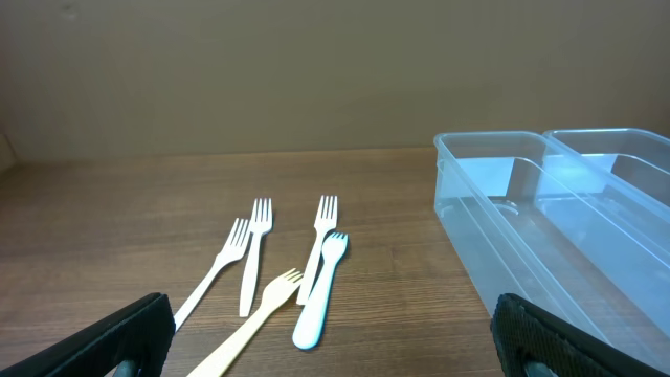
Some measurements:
Q1. Distance between end-effector fingertips and the white plastic fork at (231, 254)?
(A) 0.184 meters
(B) 0.111 meters
(C) 0.509 meters
(D) 0.306 meters
A1. D

